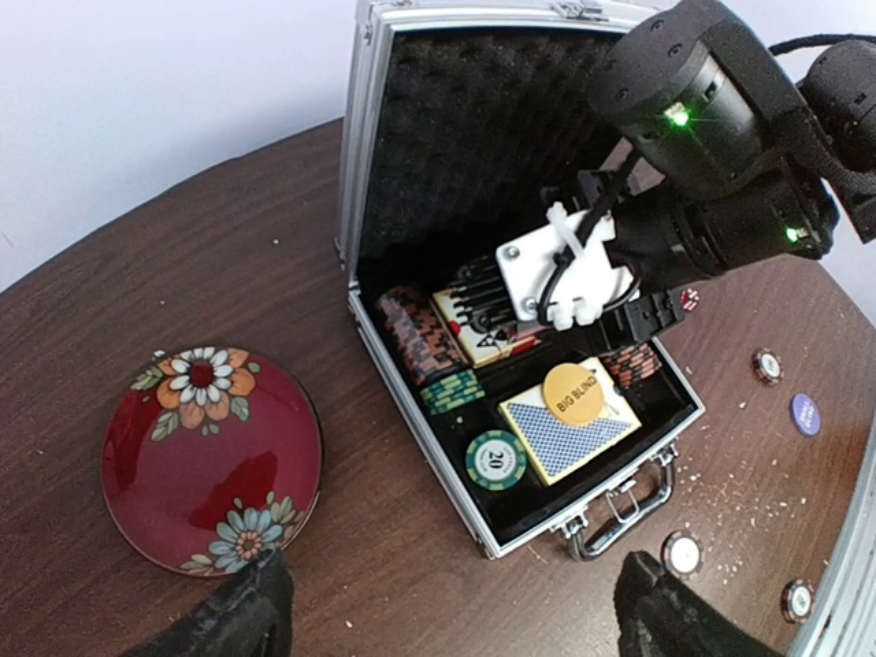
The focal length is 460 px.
- Relative to my gripper, is the green chip seen at column 494, row 457 on the left or the right?
= right
- Which direction and how far sideways to align the fingertips with the red flowered plate seen at column 214, row 441? [mm]
= 160 to the left
- Is the yellow disc seen at column 572, row 390 found on the right side of the jaws from the camera's view? (yes/no)
= yes
